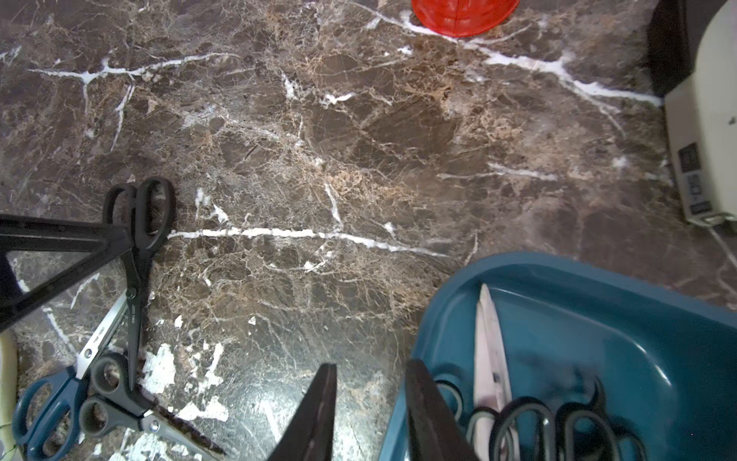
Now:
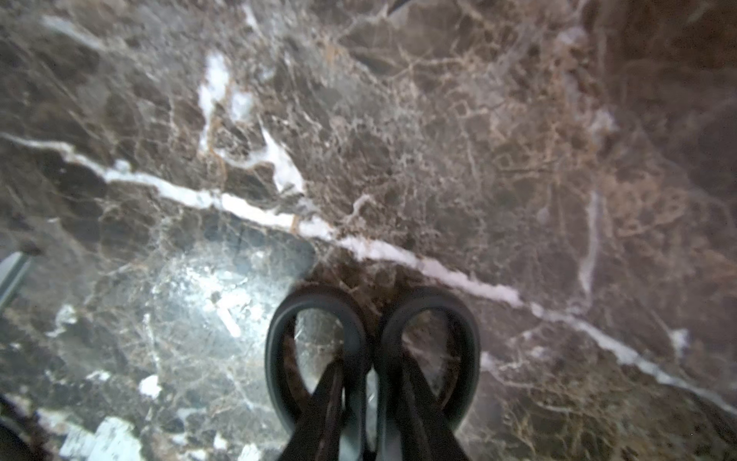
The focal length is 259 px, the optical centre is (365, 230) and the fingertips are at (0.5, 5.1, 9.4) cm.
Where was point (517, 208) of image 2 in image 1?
[300, 199]
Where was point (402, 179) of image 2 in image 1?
[258, 203]
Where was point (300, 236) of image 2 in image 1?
[228, 236]
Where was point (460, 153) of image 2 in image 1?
[275, 188]
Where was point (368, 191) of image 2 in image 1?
[248, 212]
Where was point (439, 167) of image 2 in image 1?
[269, 195]
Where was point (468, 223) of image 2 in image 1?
[285, 210]
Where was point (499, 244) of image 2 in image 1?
[298, 214]
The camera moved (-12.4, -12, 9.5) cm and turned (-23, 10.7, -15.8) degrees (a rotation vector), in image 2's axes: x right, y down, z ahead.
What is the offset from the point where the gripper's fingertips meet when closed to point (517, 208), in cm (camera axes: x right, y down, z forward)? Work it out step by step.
Match in image 1: (300, 199)
Lens distortion: small
With the camera's turn undone = (300, 199) rotated by (23, -10.7, 15.8) degrees = (260, 46)
Parallax in x = 260 - 517 = -257 px
Pixels from centre = 260 - 365 = -105 px
Depth = (focal length * move right - pixels from centre * move ahead) / parallax = (259 * (-12.4) - (-105) * 9.5) / (-257) = (-3211.6 - (-997.5)) / (-257) = -2214.1 / (-257) = 8.6 cm
Right of the camera = (x - centre x) * depth / focal length = (517 - 365) * 8.6 / 259 = 5.0 cm
Down from the camera = (y - centre y) * depth / focal length = (208 - 230) * 8.6 / 259 = -0.7 cm
From the fingertips = (right, down, depth) - fingertips = (5.0, -0.7, 8.6) - (0.5, 5.1, 9.4) = (4.5, -5.8, -0.8) cm
Between the fingers? no
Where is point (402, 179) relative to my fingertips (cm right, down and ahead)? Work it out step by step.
Match in image 1: (258, 203)
Lens distortion: small
With the camera's turn undone = (258, 203) rotated by (23, -10.7, 15.8) degrees = (202, 30)
Parallax in x = 202 - 402 = -200 px
Pixels from centre = 202 - 365 = -163 px
Depth = (focal length * move right - pixels from centre * move ahead) / parallax = (259 * (-12.4) - (-163) * 9.5) / (-200) = (-3211.6 - (-1548.5)) / (-200) = -1663.1 / (-200) = 8.3 cm
Right of the camera = (x - centre x) * depth / focal length = (402 - 365) * 8.3 / 259 = 1.2 cm
Down from the camera = (y - centre y) * depth / focal length = (179 - 230) * 8.3 / 259 = -1.6 cm
From the fingertips = (right, down, depth) - fingertips = (1.2, -1.6, 8.3) - (0.5, 5.1, 9.4) = (0.7, -6.7, -1.1) cm
Between the fingers? no
